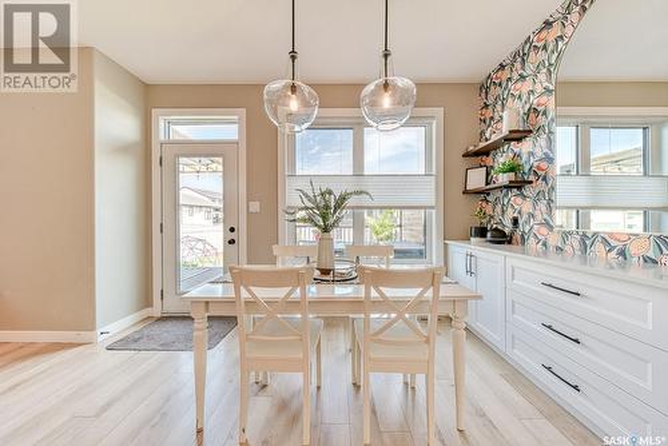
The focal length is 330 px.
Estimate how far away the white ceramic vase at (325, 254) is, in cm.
215.8
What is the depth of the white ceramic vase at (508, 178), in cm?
290.4
